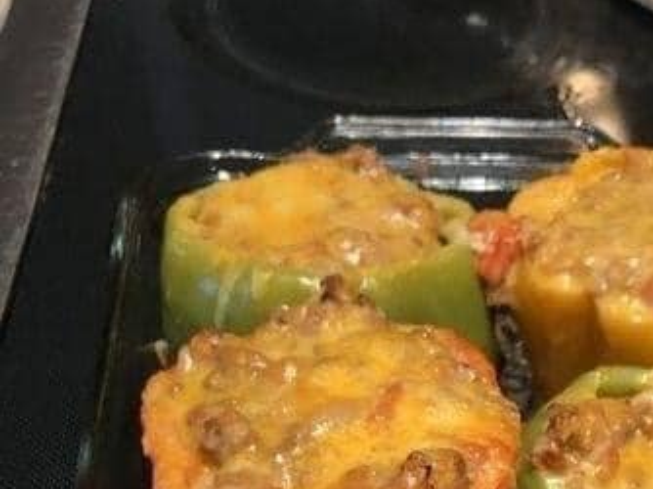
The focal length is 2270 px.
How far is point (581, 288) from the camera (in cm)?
55.5
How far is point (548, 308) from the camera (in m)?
0.562
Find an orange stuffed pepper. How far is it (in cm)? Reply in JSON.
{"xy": [331, 460], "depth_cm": 49.0}
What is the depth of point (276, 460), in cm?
48.9
